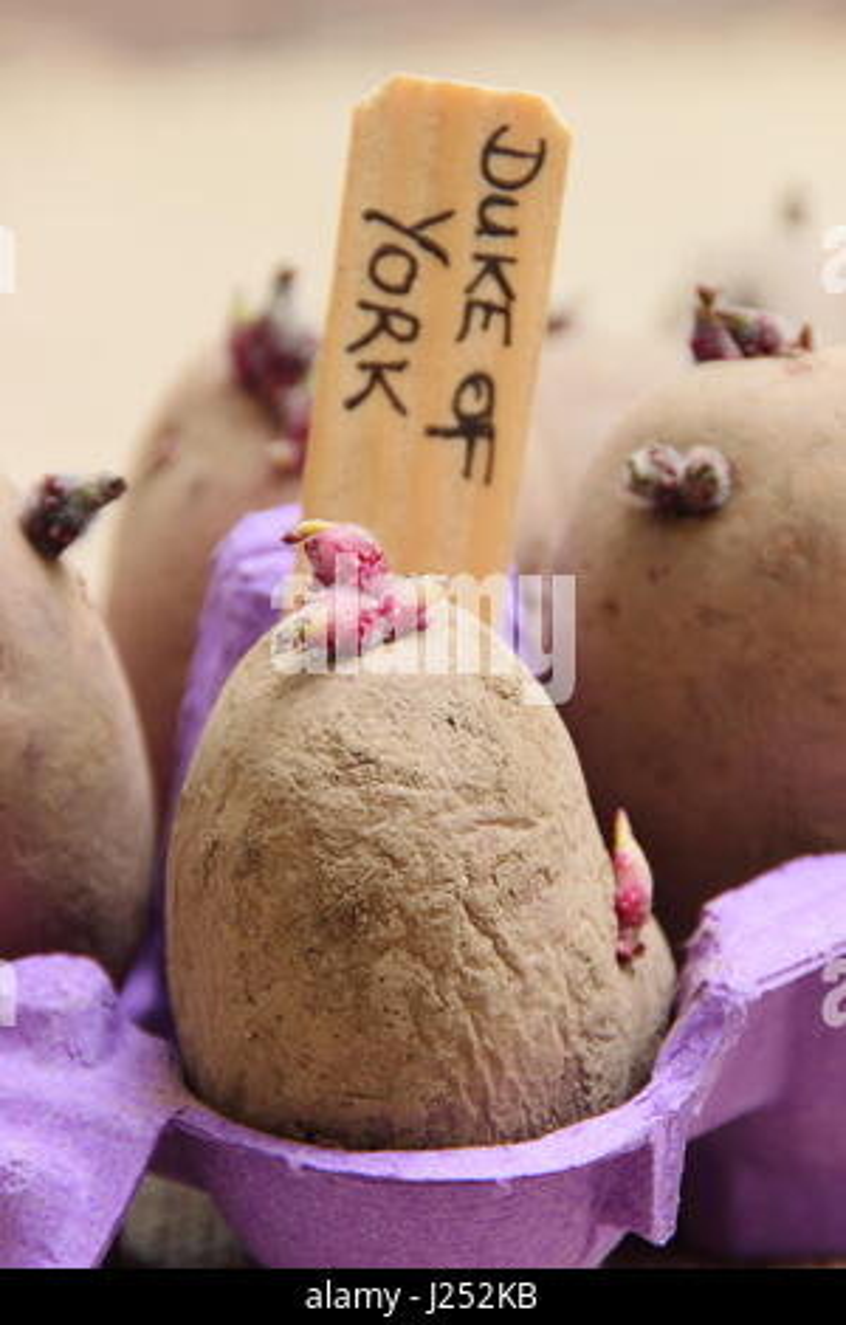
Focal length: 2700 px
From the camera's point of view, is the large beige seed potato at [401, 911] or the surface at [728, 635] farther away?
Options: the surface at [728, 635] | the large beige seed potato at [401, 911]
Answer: the surface at [728, 635]
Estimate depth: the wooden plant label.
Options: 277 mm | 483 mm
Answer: 277 mm
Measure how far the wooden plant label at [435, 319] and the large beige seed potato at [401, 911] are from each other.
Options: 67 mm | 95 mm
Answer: 67 mm
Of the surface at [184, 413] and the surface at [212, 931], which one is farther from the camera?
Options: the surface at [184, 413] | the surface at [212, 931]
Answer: the surface at [184, 413]
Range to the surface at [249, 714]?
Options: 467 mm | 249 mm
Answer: 249 mm
